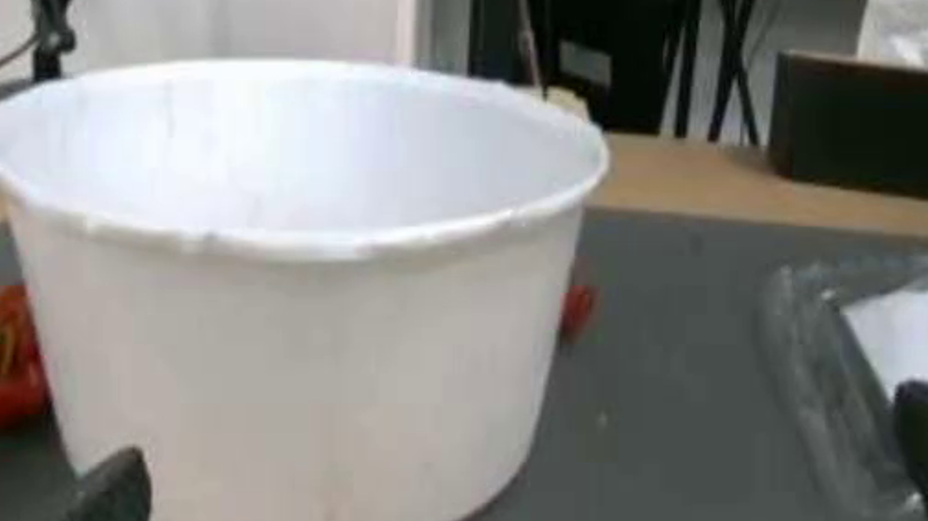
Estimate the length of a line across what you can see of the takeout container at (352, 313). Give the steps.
Actual size ≈ 16.9 cm
Opposite edges: (32, 304), (559, 319)
Apparent size = √((559 - 32)² + (319 - 304)²) = 527 px
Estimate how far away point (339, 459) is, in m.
0.270
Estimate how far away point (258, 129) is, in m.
0.432
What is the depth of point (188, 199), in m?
0.414
